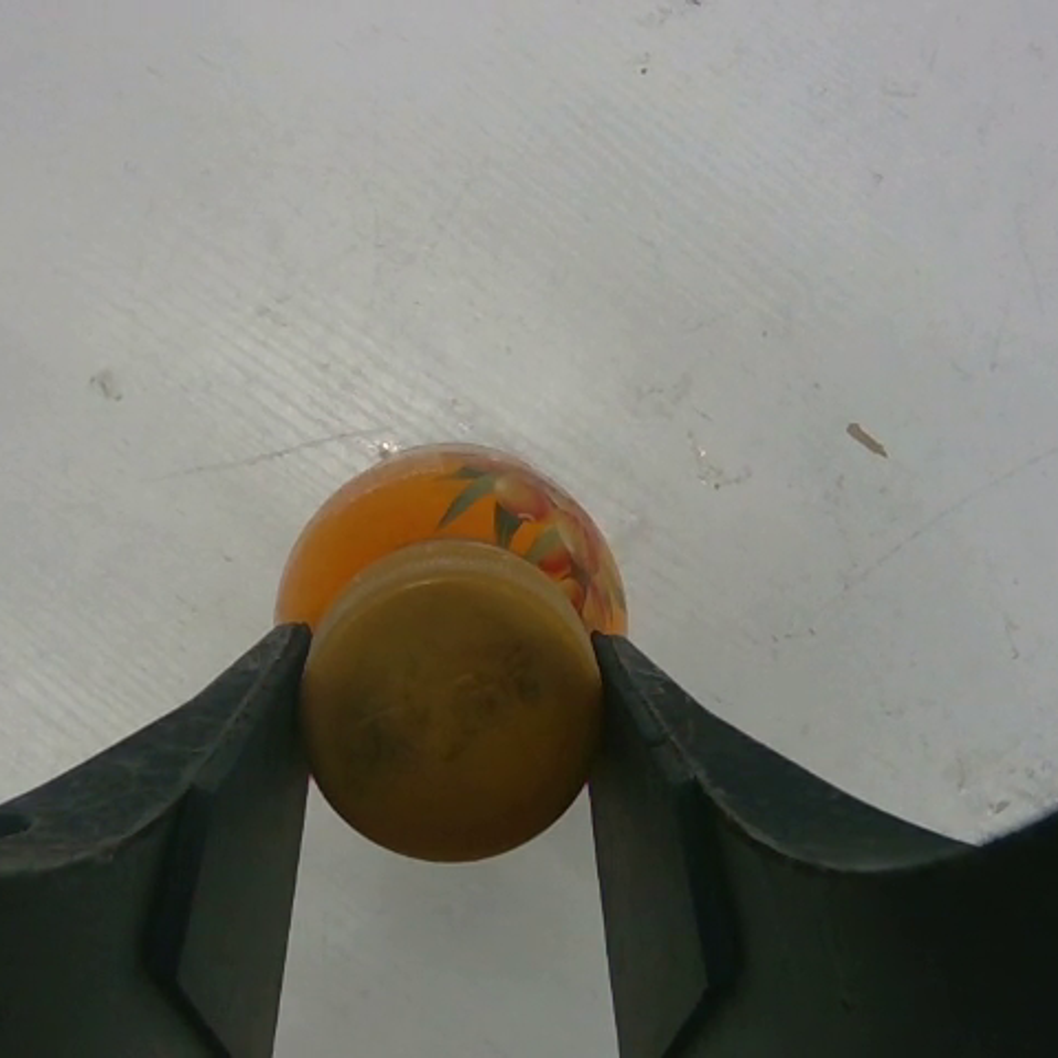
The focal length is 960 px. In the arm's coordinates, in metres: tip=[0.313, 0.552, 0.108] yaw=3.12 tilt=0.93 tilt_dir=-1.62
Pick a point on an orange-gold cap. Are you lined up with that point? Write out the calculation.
Orange-gold cap: pixel (450, 695)
Spot straight below the gripper: (447, 644)
Offset right in the image ≈ 0.000 m
Offset up in the image ≈ -0.005 m
Image right, in the arm's axes = (cos(yaw), sin(yaw)) = (cos(3.12), sin(3.12)) = (-1.000, 0.022)
Image up, in the arm's axes = (-sin(yaw), cos(yaw)) = (-0.022, -1.000)
Move = offset right × image right + offset up × image up = 0.000 × (-1.000, 0.022) + (-0.005) × (-0.022, -1.000) = (0.000, 0.005) m
Goal = tip + move = (0.313, 0.552) + (0.000, 0.005) = (0.313, 0.557) m
Distance to move = √(0.000² + 0.005²) = 0.005 m
Lined up (within 0.02 m)? 0.005 < 0.02, so yes
